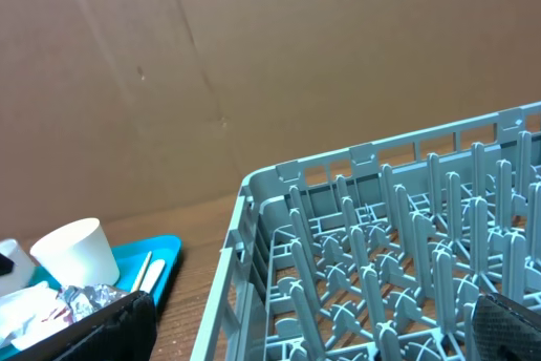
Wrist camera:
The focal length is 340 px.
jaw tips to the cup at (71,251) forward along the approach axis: 245 mm
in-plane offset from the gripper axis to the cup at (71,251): 279 mm to the left; 157 mm down
